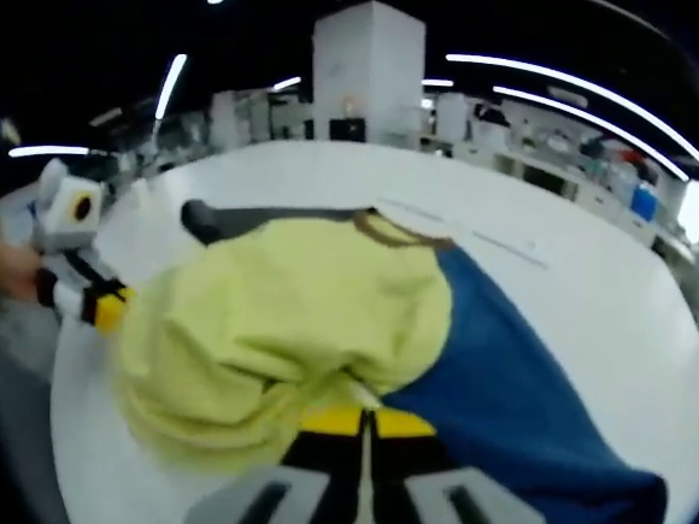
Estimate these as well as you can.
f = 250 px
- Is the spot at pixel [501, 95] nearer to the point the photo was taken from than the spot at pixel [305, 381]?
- Nope.
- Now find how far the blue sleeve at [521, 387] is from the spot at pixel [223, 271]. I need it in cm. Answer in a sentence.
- From the spot at pixel [223, 271] to the blue sleeve at [521, 387] it is 20.8 cm.
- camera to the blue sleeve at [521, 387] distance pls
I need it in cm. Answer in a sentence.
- Judging by eye, the blue sleeve at [521, 387] is 12.4 cm from the camera.
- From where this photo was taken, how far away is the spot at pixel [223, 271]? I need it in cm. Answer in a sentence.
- The distance between the lens and the spot at pixel [223, 271] is 14.4 cm.
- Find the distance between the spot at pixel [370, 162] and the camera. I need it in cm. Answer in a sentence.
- The estimated depth of the spot at pixel [370, 162] from the camera is 66.9 cm.
